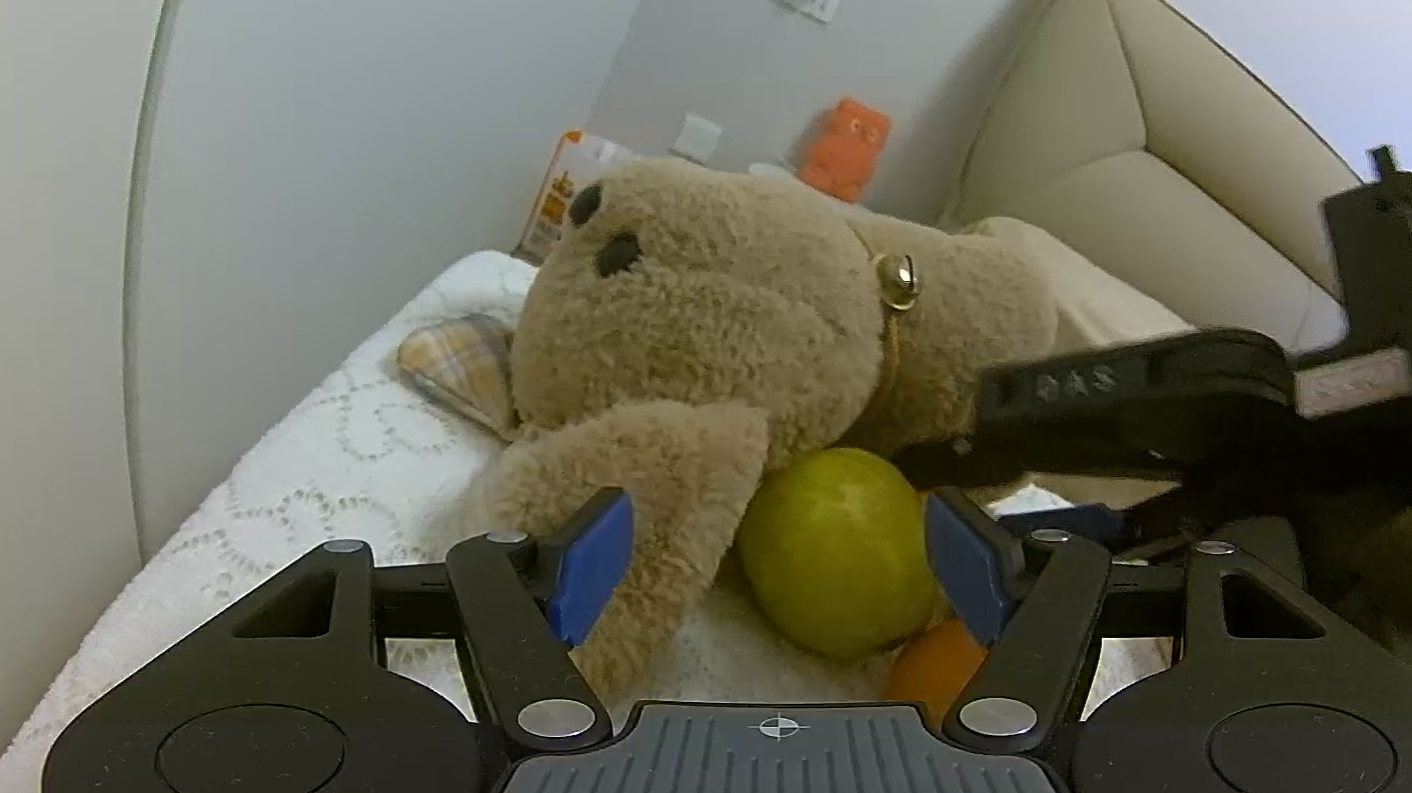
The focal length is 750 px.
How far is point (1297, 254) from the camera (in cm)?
146.4
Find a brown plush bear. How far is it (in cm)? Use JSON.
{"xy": [710, 325], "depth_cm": 20.0}
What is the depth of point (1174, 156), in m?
1.391
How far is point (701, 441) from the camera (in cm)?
18.3
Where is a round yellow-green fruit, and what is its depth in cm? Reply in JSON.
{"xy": [832, 533], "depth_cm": 19.5}
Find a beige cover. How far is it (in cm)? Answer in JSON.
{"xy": [1126, 136], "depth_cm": 136.6}
